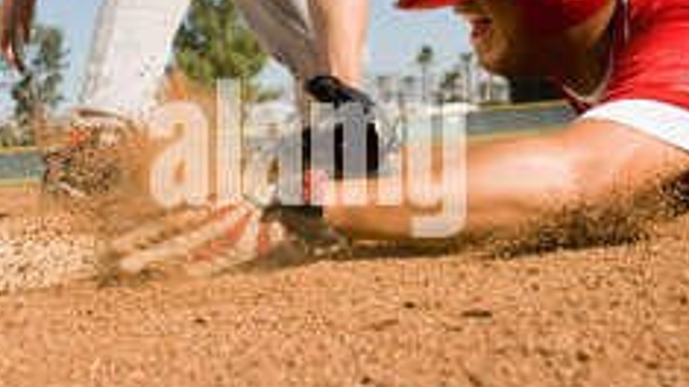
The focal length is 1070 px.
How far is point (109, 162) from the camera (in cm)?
141.7
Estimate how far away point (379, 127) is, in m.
1.426
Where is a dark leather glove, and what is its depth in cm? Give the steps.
Location: (347, 133)
Opposite edges: (309, 80), (376, 174)
Apparent span = √((376 - 309)² + (174 - 80)²) = 115 px
Real span ≈ 15.3 cm
Distance = focal length × real span / apparent span = 1070 × 15.3 / 115 = 142.4 cm
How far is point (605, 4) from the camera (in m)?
1.455
